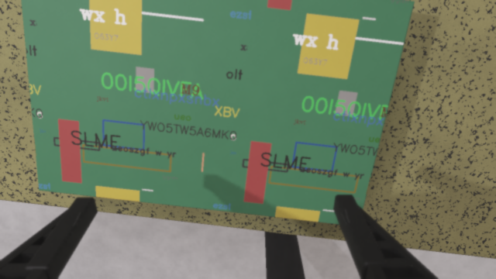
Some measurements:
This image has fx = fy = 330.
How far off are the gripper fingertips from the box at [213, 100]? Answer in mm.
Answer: The fingertips are 62 millimeters from the box at [213, 100].
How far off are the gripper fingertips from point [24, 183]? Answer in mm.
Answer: The fingertips are 177 millimeters from point [24, 183].
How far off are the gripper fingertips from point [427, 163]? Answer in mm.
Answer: The fingertips are 159 millimeters from point [427, 163].
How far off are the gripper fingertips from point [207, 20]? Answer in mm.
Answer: The fingertips are 88 millimeters from point [207, 20].
